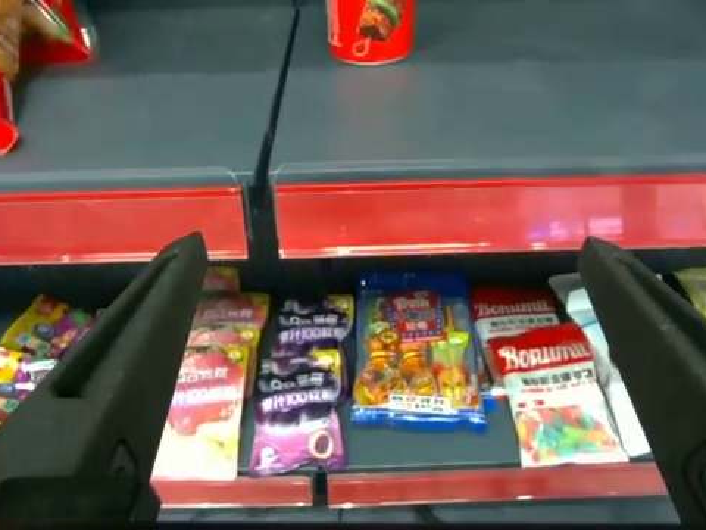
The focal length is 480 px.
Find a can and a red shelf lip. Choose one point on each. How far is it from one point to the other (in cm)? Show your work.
Can: at (368, 22), depth ~ 34.3 cm
Red shelf lip: at (672, 211), depth ~ 25.9 cm
Offset across the image ~ 22.0 cm
Depth offset = 34.3 - 25.9 = 8.4 cm
Straight-line distance = sqrt(offset across the image**2 + depth offset**2) = sqrt(22.0**2 + 8.4**2) = 23.5 cm
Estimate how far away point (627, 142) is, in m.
0.271
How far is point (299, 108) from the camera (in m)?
0.310
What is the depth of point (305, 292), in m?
0.728
